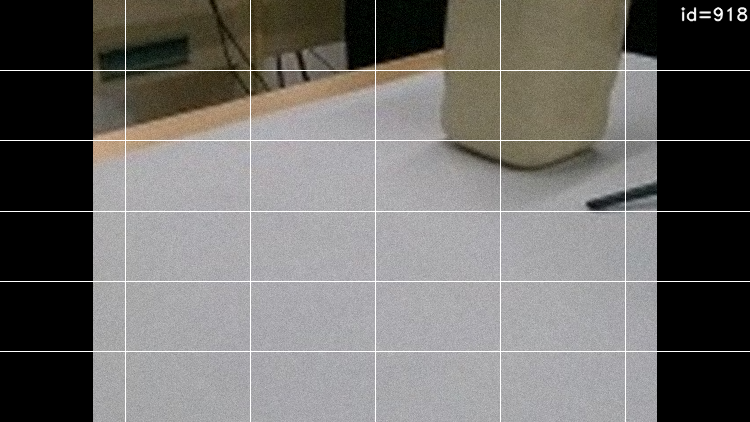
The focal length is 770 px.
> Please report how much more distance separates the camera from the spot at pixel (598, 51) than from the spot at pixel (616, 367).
15.3cm
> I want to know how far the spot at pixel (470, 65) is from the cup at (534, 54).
3.9cm
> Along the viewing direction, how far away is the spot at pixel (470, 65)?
44.5cm
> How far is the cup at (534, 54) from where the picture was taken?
42.0cm
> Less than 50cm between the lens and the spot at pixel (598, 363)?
yes
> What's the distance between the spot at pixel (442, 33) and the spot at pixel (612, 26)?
105.2cm
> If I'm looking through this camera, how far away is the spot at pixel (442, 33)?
146.9cm
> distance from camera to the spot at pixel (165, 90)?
174.7cm
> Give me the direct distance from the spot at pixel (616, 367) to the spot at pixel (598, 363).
0.6cm
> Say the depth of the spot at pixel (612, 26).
44.2cm
